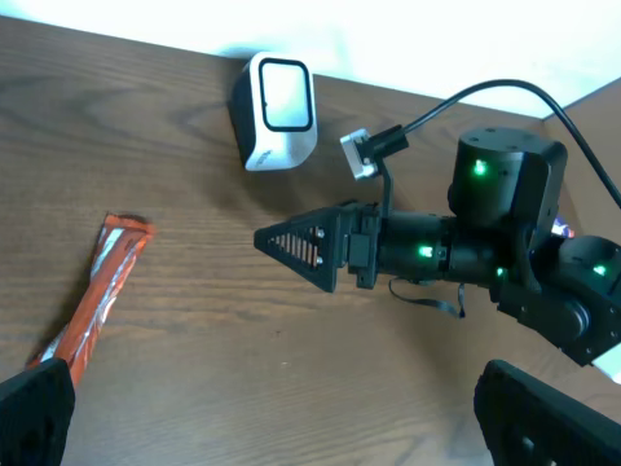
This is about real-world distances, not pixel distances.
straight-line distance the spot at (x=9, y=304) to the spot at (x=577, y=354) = 17.8 inches.
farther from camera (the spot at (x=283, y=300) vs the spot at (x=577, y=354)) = The spot at (x=283, y=300).
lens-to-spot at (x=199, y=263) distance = 18.0 inches.
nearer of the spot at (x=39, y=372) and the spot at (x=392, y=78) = The spot at (x=39, y=372).
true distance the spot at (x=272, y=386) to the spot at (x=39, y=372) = 16.1 inches.
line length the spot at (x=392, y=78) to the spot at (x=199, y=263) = 18.4 inches.
